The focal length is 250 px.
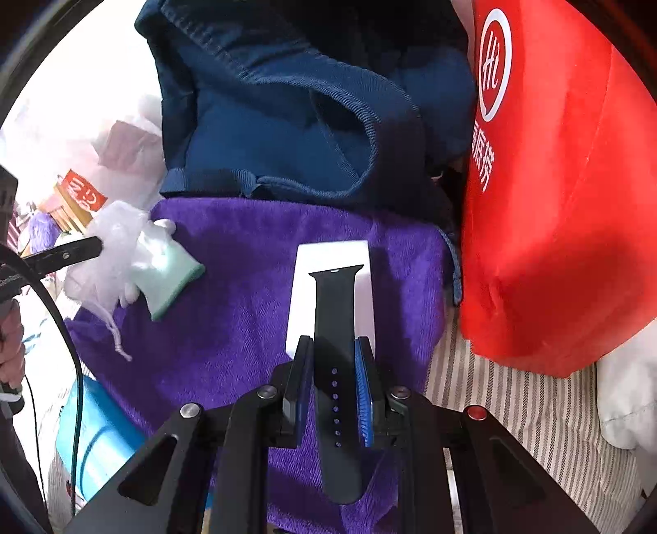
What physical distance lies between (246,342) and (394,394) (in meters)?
0.127

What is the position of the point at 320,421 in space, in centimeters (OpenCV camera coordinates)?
(-0.6, 6.5, 10.4)

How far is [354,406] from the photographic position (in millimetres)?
106

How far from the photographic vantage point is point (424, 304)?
14.2cm

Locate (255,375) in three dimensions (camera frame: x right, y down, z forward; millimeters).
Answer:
(-53, 64, 157)

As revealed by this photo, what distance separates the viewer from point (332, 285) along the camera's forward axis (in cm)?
13.9

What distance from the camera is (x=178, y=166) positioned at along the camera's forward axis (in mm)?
271

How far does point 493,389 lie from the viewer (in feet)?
0.439

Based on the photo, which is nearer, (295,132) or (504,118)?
(504,118)

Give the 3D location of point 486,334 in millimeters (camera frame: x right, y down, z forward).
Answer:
(85, 31, 120)

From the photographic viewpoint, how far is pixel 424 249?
0.166 metres

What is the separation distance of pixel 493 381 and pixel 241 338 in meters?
0.182

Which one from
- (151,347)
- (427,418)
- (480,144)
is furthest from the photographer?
(151,347)

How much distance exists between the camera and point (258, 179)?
205mm

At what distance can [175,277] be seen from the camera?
202 mm

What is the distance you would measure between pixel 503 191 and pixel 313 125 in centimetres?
19.9

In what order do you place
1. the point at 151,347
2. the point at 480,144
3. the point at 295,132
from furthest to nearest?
the point at 295,132 → the point at 151,347 → the point at 480,144

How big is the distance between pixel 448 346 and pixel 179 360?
0.202 metres

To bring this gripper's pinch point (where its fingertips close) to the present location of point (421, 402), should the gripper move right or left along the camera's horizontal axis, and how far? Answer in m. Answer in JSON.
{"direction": "right", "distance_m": 0.027}

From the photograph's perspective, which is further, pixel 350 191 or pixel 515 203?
pixel 350 191

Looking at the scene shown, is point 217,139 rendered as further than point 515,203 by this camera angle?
Yes

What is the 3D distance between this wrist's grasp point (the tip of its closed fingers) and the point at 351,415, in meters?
0.037

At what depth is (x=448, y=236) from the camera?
0.169 m

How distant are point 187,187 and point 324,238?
0.538ft

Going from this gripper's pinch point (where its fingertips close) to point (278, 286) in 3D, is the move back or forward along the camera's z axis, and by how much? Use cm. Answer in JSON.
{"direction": "forward", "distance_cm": 6.7}

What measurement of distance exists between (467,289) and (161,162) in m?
0.417

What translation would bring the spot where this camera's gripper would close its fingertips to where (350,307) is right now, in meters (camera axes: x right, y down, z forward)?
(0.007, -0.022, 0.002)
